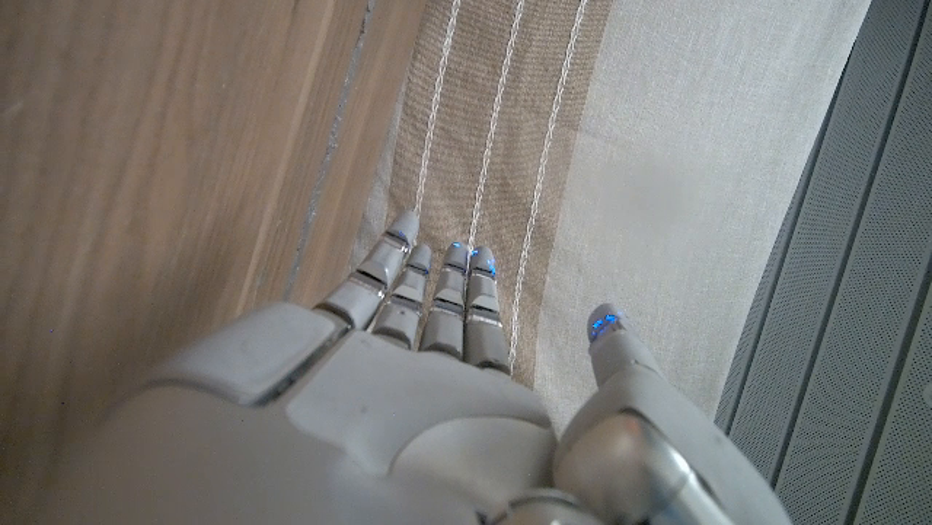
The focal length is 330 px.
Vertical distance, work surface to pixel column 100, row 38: 0 inches
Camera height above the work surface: 4 inches
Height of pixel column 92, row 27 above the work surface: 0 inches
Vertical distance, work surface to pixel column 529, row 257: 12 inches
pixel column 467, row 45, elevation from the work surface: 3 inches
